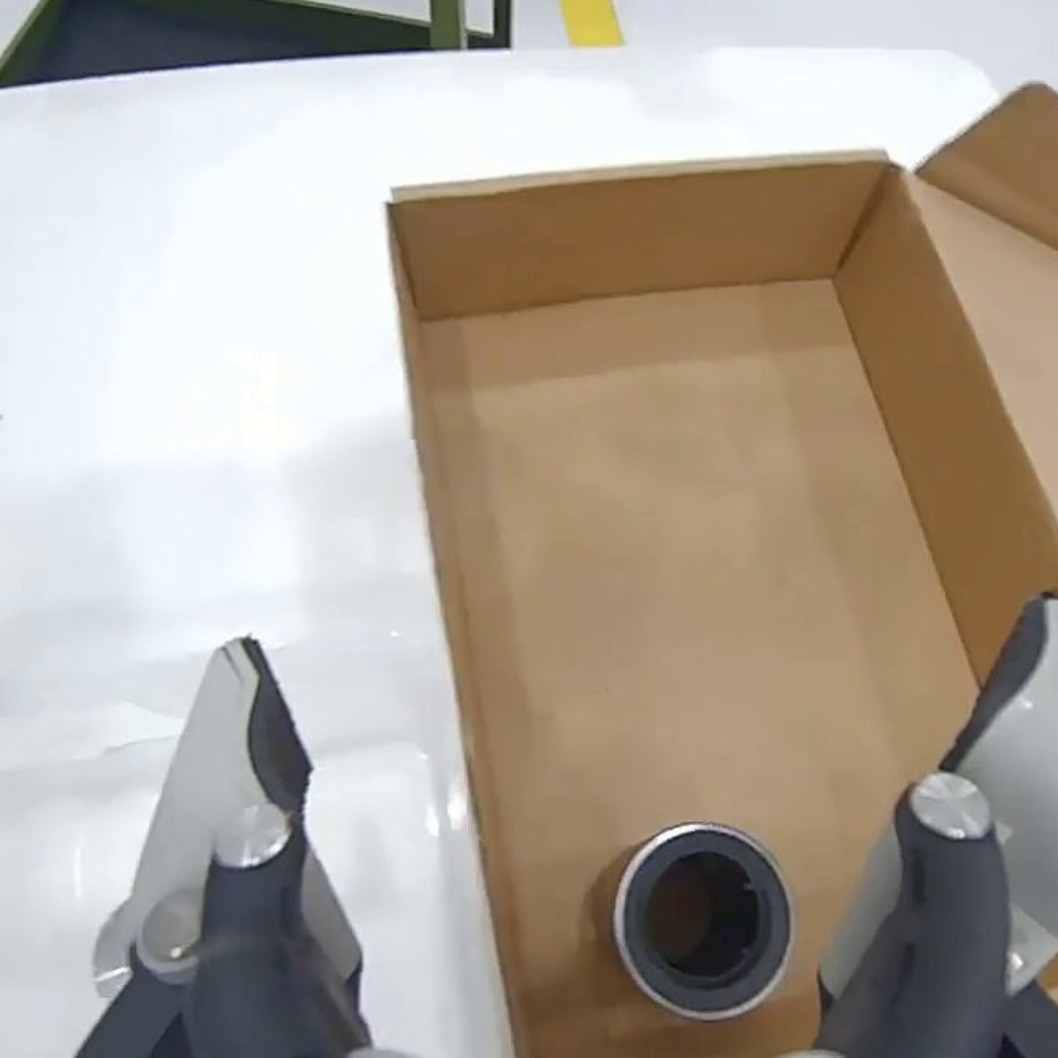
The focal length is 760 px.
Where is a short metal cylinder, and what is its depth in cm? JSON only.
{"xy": [695, 906], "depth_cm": 24.5}
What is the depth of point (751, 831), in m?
0.278
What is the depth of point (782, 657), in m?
0.300
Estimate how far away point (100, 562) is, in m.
0.294
